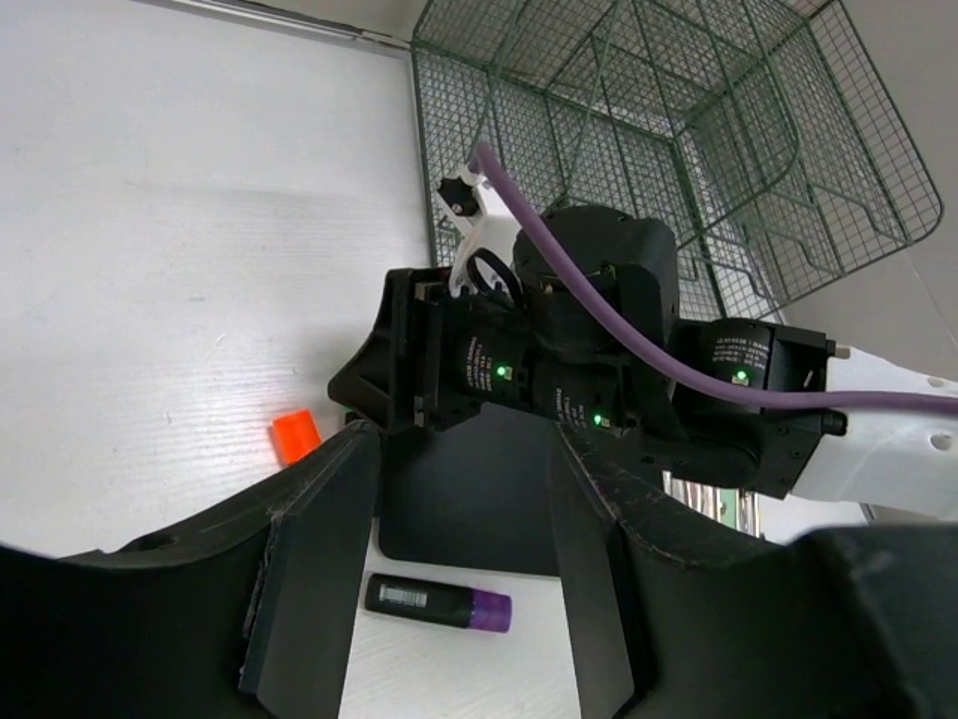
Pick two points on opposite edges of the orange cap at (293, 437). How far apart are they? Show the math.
Actual size: about 2.6 cm
Edge pixels: (276, 443), (316, 430)
Size in pixels = sqrt((316 - 276)^2 + (443 - 430)^2) = 42 px
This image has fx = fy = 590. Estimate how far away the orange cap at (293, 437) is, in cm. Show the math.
Distance from the camera = focal length * actual size / size in pixels = 590 * 2.6 / 42 = 36.5 cm
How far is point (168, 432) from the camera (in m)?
0.361
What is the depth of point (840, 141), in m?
0.739
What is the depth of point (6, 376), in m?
0.331
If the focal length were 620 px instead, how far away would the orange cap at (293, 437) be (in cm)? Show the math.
Distance from the camera = focal length * actual size / size in pixels = 620 * 2.6 / 42 = 38.4 cm
